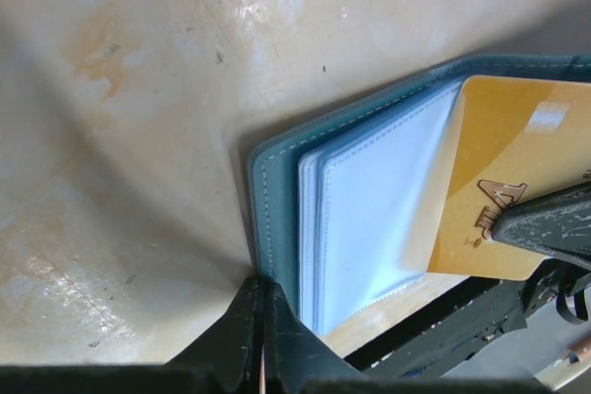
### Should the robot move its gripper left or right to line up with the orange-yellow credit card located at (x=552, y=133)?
right

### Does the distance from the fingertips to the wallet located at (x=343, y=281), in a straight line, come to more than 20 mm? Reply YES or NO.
YES.

